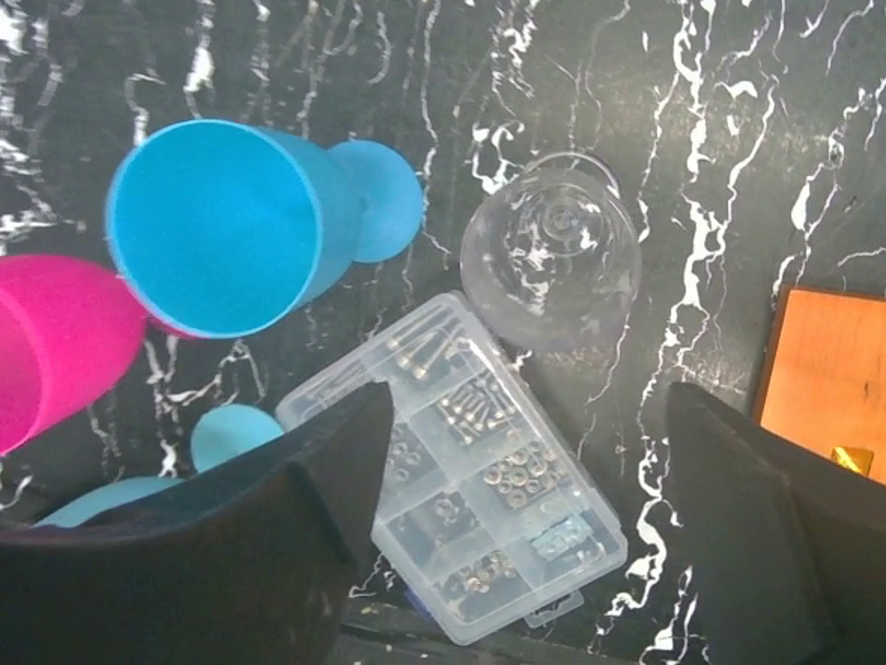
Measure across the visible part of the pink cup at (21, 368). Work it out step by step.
Real span ≈ 8.2 cm
Opposite edges: (21, 256), (21, 443)
Apparent span = 443 − 256 = 187 px
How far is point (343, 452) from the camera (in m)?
0.111
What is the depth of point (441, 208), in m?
0.401
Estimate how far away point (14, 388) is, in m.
0.316
